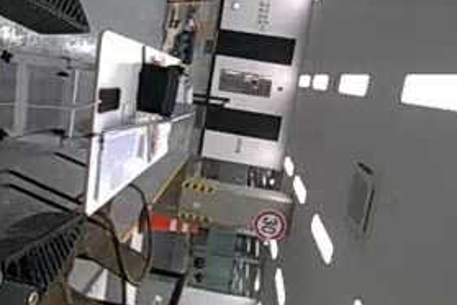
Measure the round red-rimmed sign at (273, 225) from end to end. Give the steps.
True span ≈ 46.9 cm
Endpoints: (254, 225), (285, 225)
Span in the image = 285 - 254 = 31 px
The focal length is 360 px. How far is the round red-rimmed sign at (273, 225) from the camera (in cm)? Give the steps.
Depth = focal length · true span / span in the image = 360 · 46.9 / 31 = 544.6 cm
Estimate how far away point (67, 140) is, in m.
1.197
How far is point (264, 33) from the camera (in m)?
8.832
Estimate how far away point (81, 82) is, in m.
2.282
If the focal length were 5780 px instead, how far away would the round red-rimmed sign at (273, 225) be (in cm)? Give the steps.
Depth = focal length · true span / span in the image = 5780 · 46.9 / 31 = 8744.6 cm
